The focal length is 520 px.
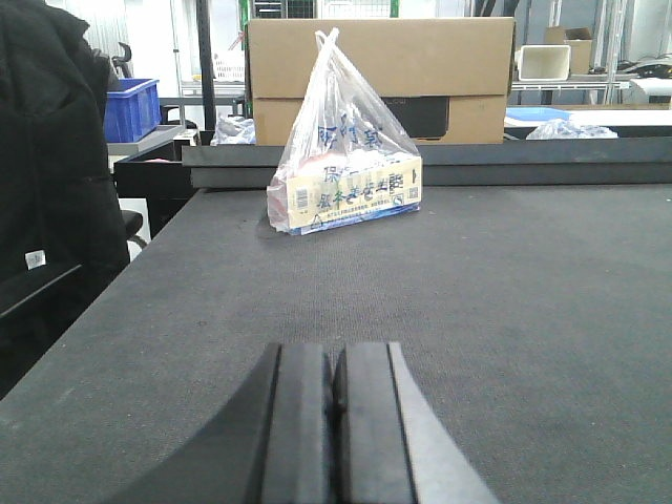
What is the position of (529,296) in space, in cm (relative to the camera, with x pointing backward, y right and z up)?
(-50.5, 20.1, -6.6)

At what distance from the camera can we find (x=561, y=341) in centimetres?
42.4

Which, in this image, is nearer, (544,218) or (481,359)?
(481,359)

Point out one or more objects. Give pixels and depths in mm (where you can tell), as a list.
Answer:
- dark table (525, 316): 465 mm
- cardboard box (378, 74): 874 mm
- black garment (53, 179): 899 mm
- clear plastic bag (341, 158)

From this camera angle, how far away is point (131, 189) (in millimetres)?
1225

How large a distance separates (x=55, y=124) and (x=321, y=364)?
3.097 feet

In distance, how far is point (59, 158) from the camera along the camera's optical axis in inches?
35.49

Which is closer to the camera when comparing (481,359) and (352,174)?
(481,359)

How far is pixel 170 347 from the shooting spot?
0.425 m

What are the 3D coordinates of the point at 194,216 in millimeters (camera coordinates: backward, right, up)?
(-775, -192, 18)

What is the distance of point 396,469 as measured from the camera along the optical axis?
7.2cm

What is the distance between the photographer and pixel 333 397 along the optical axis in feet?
0.294

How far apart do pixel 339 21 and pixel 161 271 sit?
53.4 centimetres

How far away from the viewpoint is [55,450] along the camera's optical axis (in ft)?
1.030

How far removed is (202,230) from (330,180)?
19.1 cm

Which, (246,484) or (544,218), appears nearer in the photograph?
(246,484)

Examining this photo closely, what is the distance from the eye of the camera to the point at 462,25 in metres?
0.869

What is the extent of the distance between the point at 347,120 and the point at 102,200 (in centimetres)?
50.0
